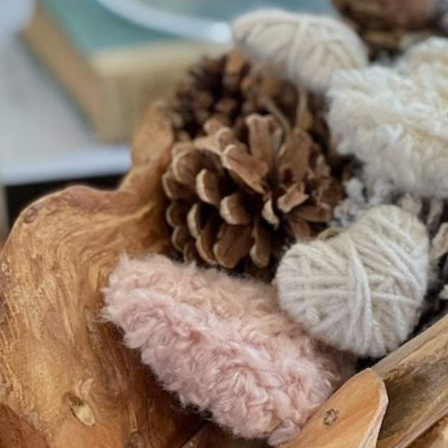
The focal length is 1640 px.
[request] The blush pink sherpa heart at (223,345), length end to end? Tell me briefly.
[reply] around 8.3 cm
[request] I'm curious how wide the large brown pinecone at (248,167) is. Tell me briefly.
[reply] Something like 6.6 cm.
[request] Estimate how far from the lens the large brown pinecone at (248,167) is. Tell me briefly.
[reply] About 59.9 cm.
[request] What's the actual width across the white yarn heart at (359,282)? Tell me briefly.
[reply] About 5.4 cm, judging by the image.
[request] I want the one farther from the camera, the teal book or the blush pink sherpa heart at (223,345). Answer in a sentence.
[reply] I think the teal book.
